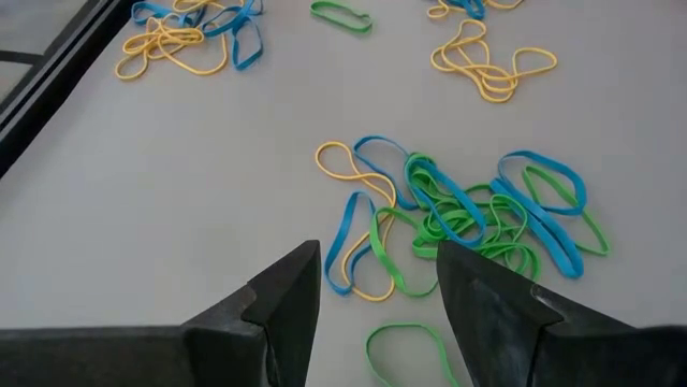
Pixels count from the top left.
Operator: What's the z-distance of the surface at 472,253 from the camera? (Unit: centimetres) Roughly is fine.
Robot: 9 centimetres
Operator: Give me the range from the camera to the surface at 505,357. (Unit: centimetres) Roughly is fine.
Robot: 7 centimetres
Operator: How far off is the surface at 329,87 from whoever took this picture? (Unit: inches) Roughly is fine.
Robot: 13 inches
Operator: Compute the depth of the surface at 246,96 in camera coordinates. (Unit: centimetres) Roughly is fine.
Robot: 32 centimetres
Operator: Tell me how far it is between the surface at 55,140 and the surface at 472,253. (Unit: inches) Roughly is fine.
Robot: 14 inches
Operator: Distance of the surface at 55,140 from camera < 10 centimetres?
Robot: no
